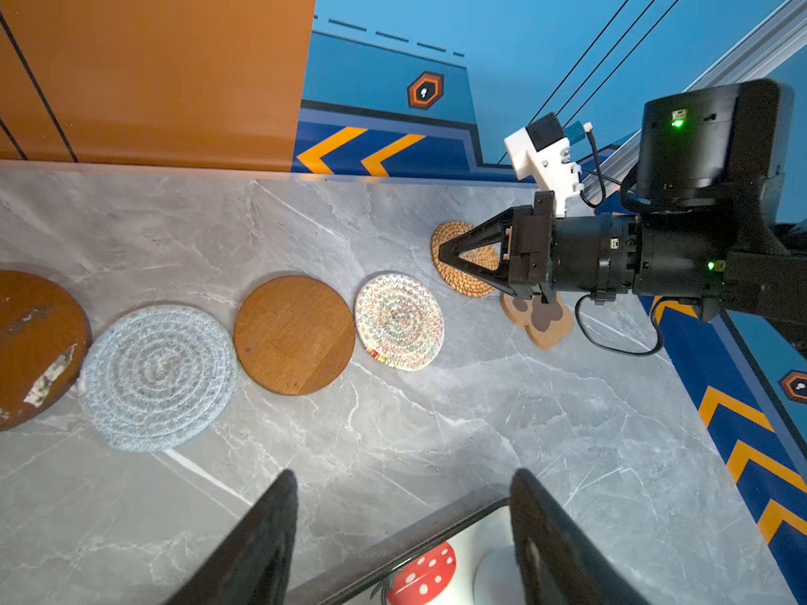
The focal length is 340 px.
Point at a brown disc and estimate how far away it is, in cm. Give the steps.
Pixel: (12, 337)
Opposite edges: (12, 270), (12, 426)
Span in pixels = 426 - 270 = 156 px
Physical span ≈ 10.7 cm
Depth = focal length * physical span / span in pixels = 340 * 10.7 / 156 = 23.3 cm
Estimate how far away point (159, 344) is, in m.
0.275
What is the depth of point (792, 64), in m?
0.459
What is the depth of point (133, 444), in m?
0.244
